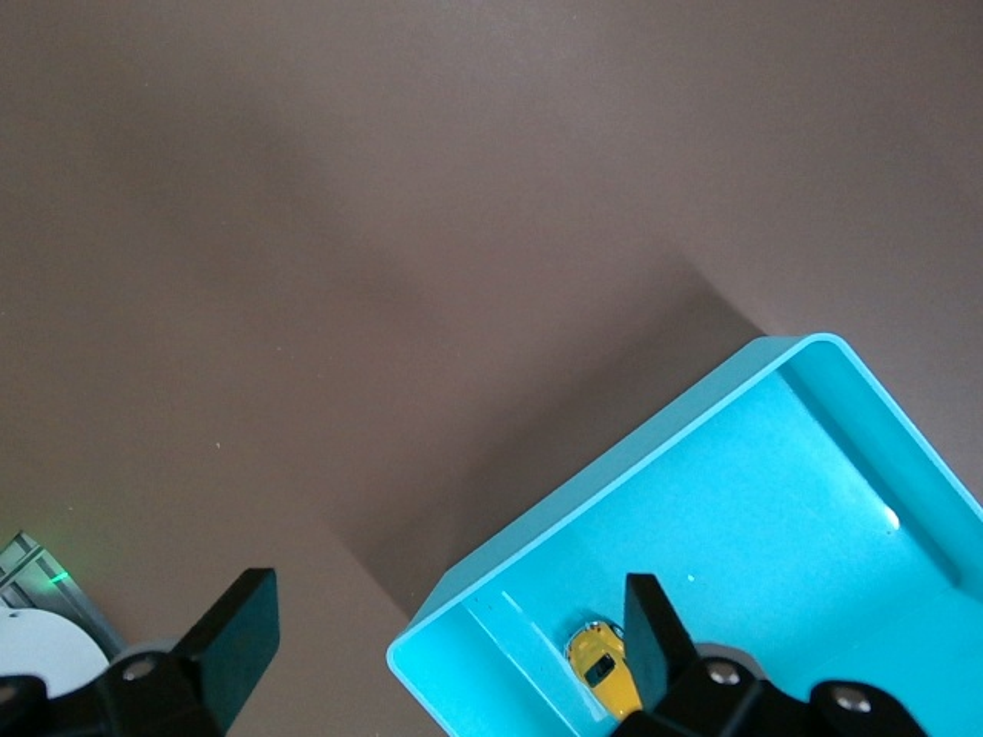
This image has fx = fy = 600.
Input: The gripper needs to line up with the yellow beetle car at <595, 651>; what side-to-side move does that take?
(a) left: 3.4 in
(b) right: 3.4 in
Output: (b)
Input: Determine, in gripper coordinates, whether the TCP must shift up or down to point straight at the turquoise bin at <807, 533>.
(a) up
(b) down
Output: (b)
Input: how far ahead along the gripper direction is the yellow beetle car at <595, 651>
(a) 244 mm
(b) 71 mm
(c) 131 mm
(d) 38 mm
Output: (a)
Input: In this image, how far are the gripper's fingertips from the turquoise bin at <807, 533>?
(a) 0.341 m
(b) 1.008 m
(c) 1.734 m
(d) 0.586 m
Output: (a)
